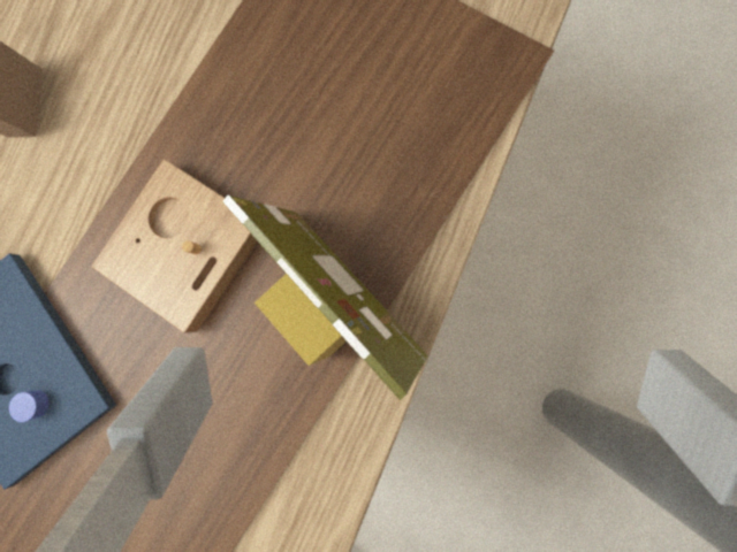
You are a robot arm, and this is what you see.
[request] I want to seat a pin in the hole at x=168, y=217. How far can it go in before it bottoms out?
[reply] approx. 7 mm
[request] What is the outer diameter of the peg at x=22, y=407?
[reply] approx. 22 mm
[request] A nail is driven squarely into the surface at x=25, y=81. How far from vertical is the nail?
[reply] approx. 90 degrees
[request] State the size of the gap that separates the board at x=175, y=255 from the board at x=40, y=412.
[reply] approx. 55 mm
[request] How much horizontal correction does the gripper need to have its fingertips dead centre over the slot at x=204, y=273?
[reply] approx. 167 mm
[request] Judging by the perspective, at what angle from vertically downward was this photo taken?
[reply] approx. 8 degrees
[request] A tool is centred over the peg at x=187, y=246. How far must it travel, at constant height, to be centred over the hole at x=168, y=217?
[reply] approx. 34 mm
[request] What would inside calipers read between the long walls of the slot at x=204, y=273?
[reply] approx. 7 mm
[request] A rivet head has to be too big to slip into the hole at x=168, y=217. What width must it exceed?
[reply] approx. 33 mm
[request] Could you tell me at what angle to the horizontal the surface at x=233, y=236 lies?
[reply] approx. 0 degrees
